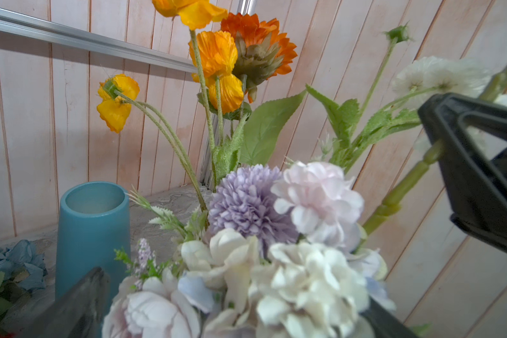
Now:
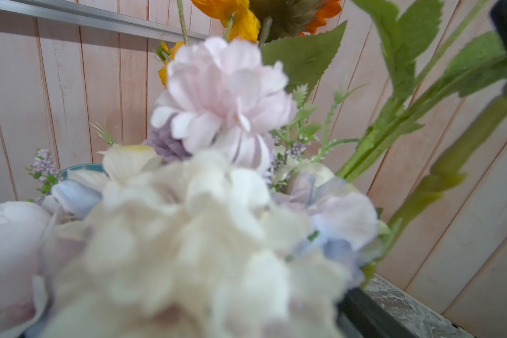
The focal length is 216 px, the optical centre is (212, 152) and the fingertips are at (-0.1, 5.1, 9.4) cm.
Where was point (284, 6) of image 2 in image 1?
[257, 69]
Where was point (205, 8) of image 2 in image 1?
[207, 73]
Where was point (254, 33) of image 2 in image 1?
[239, 90]
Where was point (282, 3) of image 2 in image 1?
[257, 67]
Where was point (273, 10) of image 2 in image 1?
[248, 70]
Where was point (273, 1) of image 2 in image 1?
[251, 66]
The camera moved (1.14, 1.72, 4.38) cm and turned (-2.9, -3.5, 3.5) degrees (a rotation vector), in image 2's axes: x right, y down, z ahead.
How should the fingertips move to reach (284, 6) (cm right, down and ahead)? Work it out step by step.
Same point in image 1: (257, 69)
Lens distortion: small
Corrected for the turn = (257, 69) rotated by (2.9, 3.5, -3.5) degrees = (266, 52)
Disparity in y = 52 - 6 = 46 px
Pixels from centre = 52 - 152 = -100 px
Depth = (focal length · move down - pixels from centre · move ahead) / disparity = (216 · 1.72 - (-100) · 4.38) / 46 = (371.52 - (-438)) / 46 = 809.52 / 46 = 17.6 cm
Right of the camera ≈ 5.9 cm
Down from the camera ≈ -11.1 cm
Offset = (right, down, depth) - fingertips = (5.9, -11.1, 17.6) - (-0.1, 5.1, 9.4) = (6.0, -16.2, 8.2) cm
Is that point where the fingertips would close? no
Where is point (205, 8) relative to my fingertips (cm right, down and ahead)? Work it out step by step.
Same point in image 1: (207, 73)
Lens distortion: small
Corrected for the turn = (207, 73) rotated by (2.9, 3.5, -3.5) degrees = (215, 60)
Disparity in y = 60 - 8 = 52 px
Pixels from centre = 60 - 152 = -92 px
Depth = (focal length · move down - pixels from centre · move ahead) / disparity = (216 · 1.72 - (-92) · 4.38) / 52 = (371.52 - (-402.96)) / 52 = 774.48 / 52 = 14.9 cm
Right of the camera ≈ -0.4 cm
Down from the camera ≈ -9.3 cm
Offset = (right, down, depth) - fingertips = (-0.4, -9.3, 14.9) - (-0.1, 5.1, 9.4) = (-0.3, -14.4, 5.5) cm
Is that point where the fingertips would close? no
